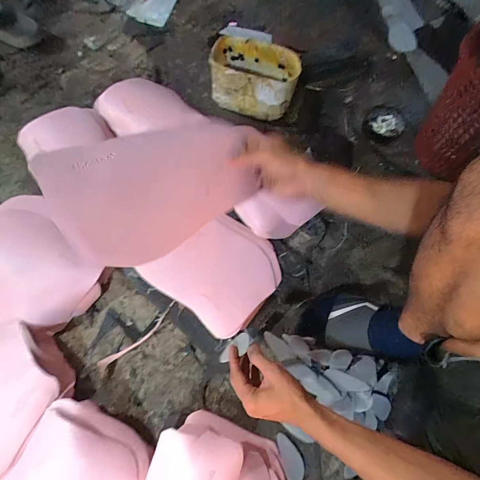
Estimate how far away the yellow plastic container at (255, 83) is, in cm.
73.2
